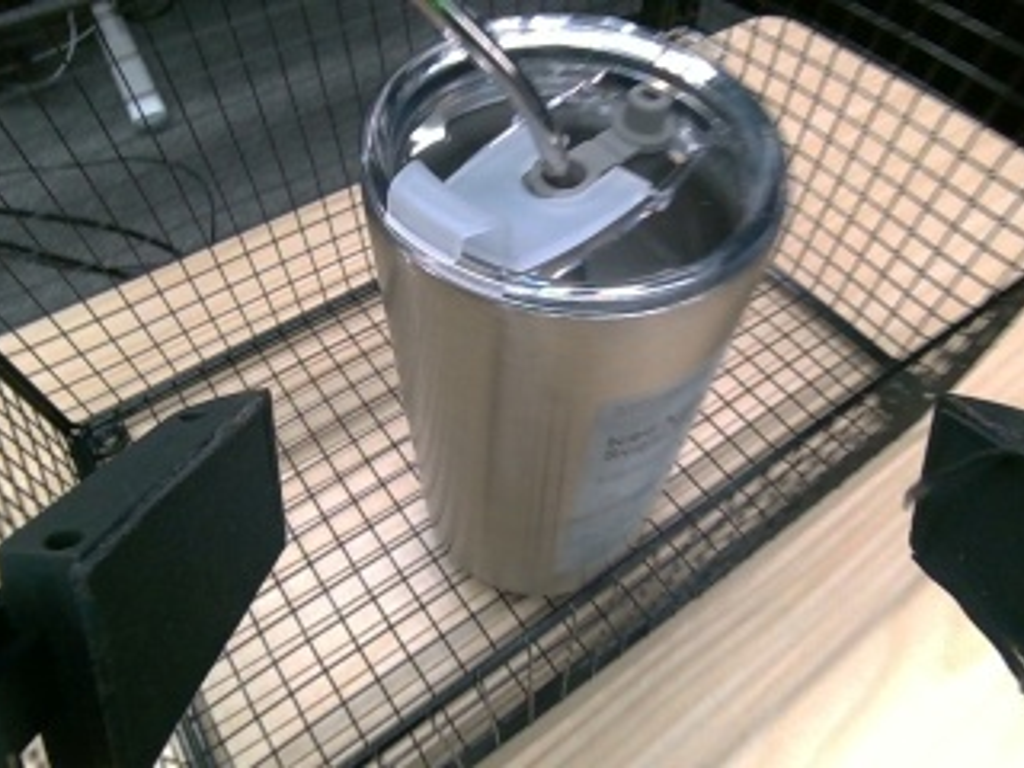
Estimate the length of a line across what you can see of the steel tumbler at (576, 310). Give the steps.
True size ≈ 8.0 cm
Endpoints: (368, 227), (716, 366)
Size in pixels = √((716 - 368)² + (366 - 227)²) = 375 px
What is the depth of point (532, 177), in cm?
14.9
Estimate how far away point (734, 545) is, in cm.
26.0
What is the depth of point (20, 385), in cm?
26.5
